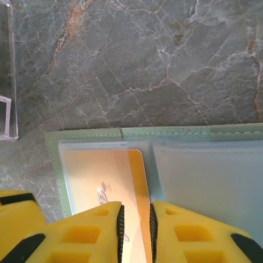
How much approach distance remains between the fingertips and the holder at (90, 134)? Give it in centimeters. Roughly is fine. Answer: about 4cm
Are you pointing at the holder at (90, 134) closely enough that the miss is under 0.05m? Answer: yep
